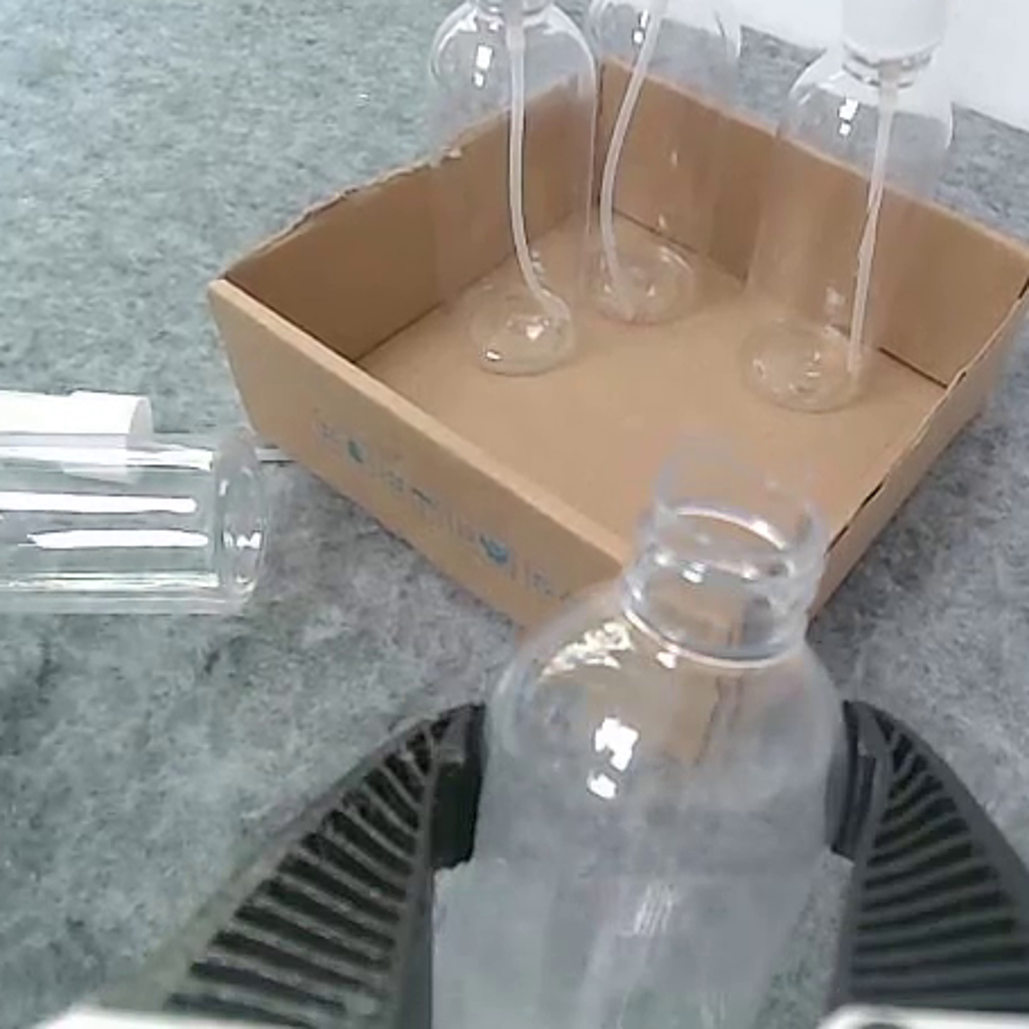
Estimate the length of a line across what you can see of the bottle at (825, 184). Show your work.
Actual size ~ 4.1 cm
Edges: (772, 171), (919, 207)
Apparent size = sqrt((919 - 772)**2 + (207 - 171)**2) = 151 px
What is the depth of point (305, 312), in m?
0.273
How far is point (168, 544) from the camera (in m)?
0.260
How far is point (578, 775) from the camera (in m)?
0.125
